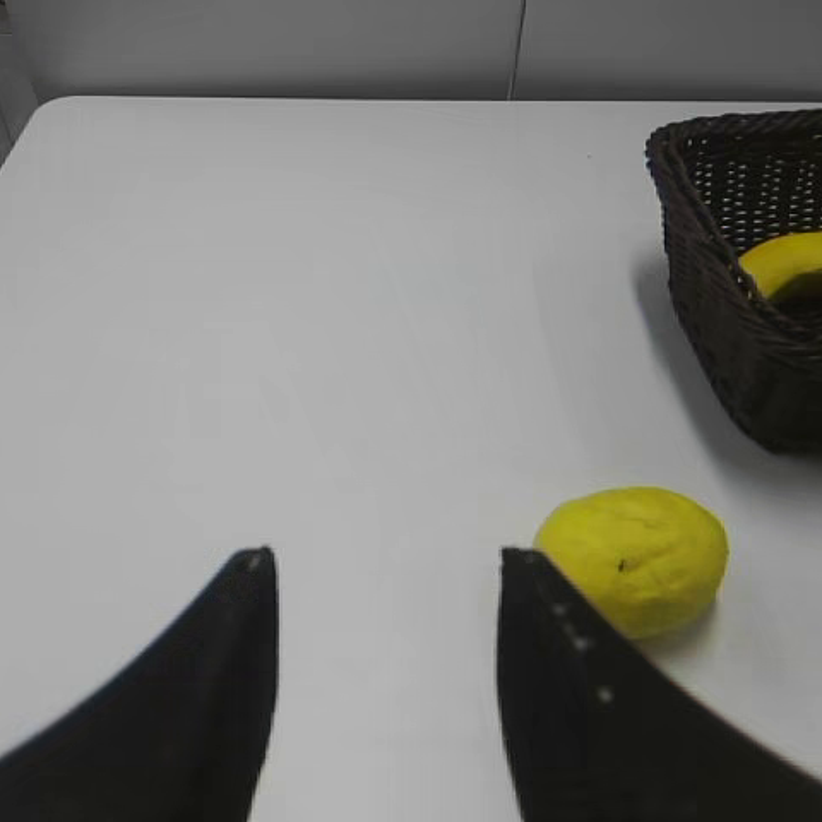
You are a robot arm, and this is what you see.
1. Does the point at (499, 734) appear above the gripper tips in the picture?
No.
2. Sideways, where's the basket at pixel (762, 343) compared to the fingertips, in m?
0.177 m to the right or so.
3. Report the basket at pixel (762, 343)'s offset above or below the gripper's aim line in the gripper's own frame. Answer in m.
Move the gripper 0.046 m down.
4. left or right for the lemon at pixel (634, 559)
My answer: right.
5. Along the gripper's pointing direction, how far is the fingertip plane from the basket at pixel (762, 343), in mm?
Approx. 275 mm.
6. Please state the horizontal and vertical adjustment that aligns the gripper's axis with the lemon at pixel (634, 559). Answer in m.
You'd move 0.108 m to the right and 0.121 m down.
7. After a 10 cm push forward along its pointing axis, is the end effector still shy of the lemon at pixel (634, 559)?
Yes
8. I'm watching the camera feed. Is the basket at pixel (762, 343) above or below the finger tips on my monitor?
In the image, the basket at pixel (762, 343) is above the finger tips.
